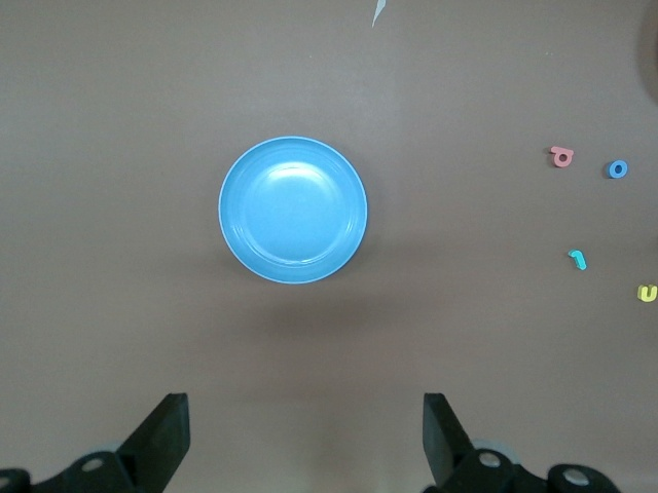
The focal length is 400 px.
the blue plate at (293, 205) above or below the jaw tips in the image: above
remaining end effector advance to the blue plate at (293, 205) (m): 0.393
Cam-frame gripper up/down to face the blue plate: up
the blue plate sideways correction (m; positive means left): 0.043
